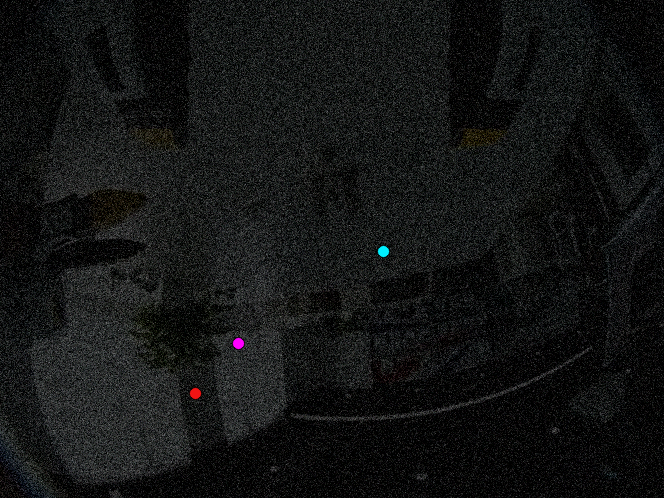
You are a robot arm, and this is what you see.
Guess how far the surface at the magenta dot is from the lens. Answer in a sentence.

The distance between the camera and the surface at the magenta dot comes out to 10.8 feet.

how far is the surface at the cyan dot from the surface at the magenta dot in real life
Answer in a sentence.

The straight-line distance between the surface at the magenta dot and the surface at the cyan dot is 11.3 feet.

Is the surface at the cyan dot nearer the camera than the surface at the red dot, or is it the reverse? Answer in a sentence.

Comparing the surface at the cyan dot with the surface at the red dot, the nearer to the camera is the surface at the cyan dot.

